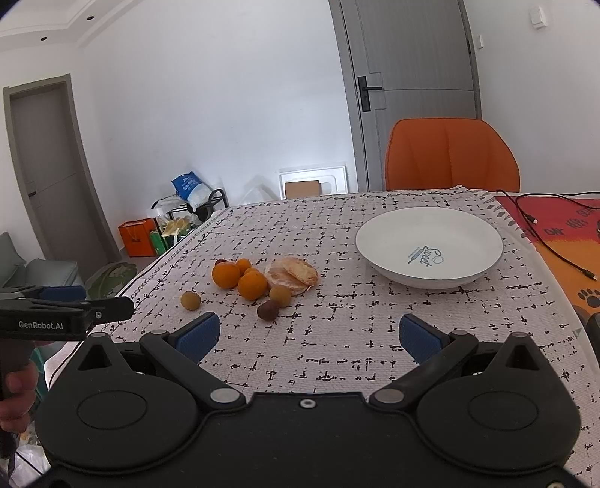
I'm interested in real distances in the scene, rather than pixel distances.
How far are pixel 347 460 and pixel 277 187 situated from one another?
2.001 m

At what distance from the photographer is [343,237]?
1.502ft

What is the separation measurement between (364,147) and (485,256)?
5.073ft

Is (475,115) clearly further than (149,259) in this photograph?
No

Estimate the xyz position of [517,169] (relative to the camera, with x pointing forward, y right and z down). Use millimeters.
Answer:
(691, 677, -255)

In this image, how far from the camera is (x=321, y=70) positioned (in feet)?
4.980

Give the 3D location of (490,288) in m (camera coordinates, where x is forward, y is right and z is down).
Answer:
(0.287, 0.222, 0.049)

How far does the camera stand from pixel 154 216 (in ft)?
6.798

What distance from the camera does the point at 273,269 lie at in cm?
38.4

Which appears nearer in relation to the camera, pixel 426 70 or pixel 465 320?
pixel 465 320

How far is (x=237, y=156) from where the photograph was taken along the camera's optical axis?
1917 mm

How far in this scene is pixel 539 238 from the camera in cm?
35.1

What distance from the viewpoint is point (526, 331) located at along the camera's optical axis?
0.215 metres

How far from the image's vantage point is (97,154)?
2059 mm

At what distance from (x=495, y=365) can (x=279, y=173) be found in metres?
1.957

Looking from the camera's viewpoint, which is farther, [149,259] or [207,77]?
[149,259]

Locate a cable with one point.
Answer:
[531,219]

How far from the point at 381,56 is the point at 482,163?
1.104 metres
